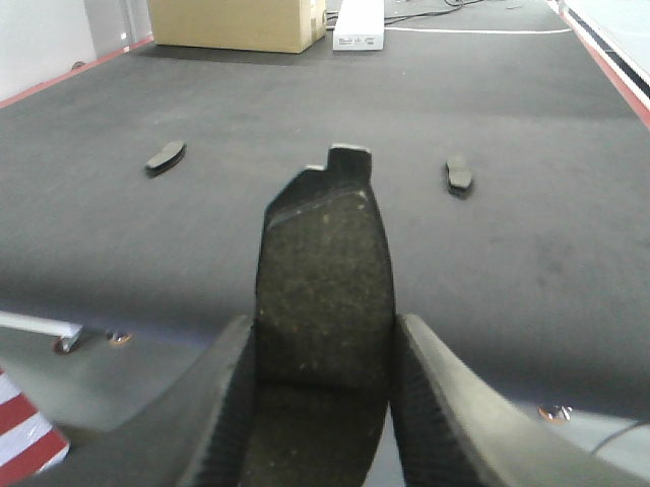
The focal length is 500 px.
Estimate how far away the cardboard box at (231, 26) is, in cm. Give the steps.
Real size ≈ 50.3 cm
Opposite edges: (152, 26), (325, 26)
Size in pixels = 325 - 152 = 173 px
Distance = focal length · real size / size in pixels = 500 · 50.3 / 173 = 145.4 cm
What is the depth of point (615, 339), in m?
0.475
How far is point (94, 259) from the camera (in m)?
0.605
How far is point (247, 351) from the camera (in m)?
0.108
